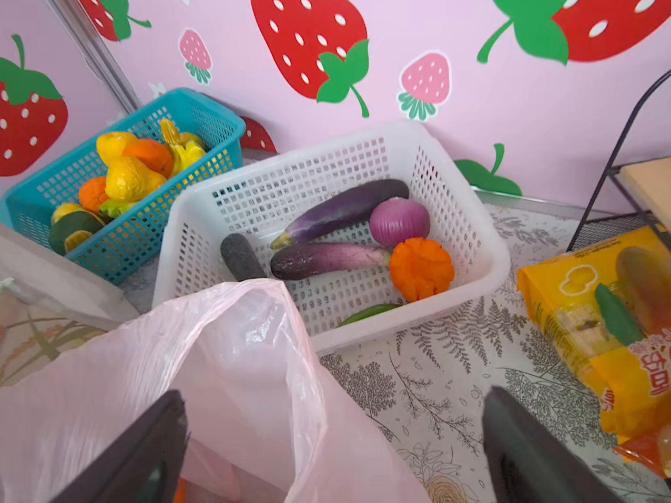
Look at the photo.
Q: Should a gripper that must stay clear of the yellow snack packet at (636, 331) avoid moving right from the purple onion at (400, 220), as seen by the camera?
A: yes
Q: If this photo were printed on thin paper and viewed through the back against a light, would the yellow snack packet at (636, 331) appear to the right or left of the purple onion?
A: left
Q: Reading the picture upward from its lower edge, which comes last, the yellow snack packet at (636, 331) or the purple onion?
A: the purple onion
